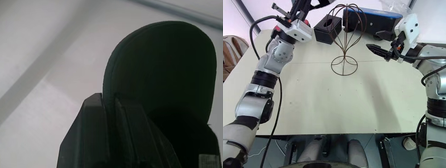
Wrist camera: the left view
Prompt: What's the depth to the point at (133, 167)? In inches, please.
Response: Depth: 2.5in.

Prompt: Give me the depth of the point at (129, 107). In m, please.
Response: The point at (129, 107) sits about 0.080m away.

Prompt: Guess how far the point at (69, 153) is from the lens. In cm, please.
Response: It's roughly 6.5cm from the lens.

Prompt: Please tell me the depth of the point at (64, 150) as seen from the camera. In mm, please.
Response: It's about 67mm away.

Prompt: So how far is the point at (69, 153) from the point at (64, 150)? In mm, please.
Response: The distance is about 4mm.

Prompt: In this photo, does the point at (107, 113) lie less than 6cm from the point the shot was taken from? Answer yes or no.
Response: No

